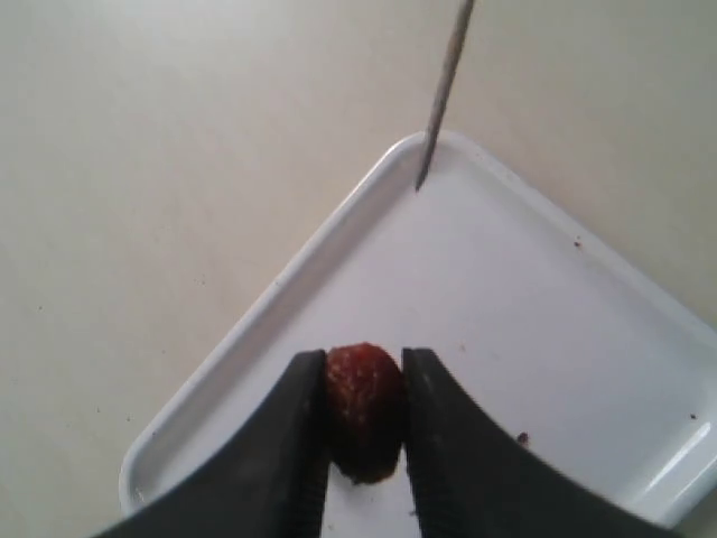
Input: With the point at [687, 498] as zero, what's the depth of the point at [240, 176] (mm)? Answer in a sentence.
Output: The point at [240, 176] is more remote from the camera than the point at [687, 498] by 76 millimetres.
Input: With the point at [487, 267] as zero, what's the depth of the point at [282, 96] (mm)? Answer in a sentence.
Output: The point at [282, 96] is more remote from the camera than the point at [487, 267] by 40 millimetres.
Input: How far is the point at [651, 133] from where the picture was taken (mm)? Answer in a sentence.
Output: The z-distance from the camera to the point at [651, 133] is 244 millimetres.
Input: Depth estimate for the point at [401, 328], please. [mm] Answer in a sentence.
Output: The point at [401, 328] is at a depth of 264 millimetres.
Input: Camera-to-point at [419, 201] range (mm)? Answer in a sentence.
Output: Seen from the camera, the point at [419, 201] lies at a depth of 268 millimetres.
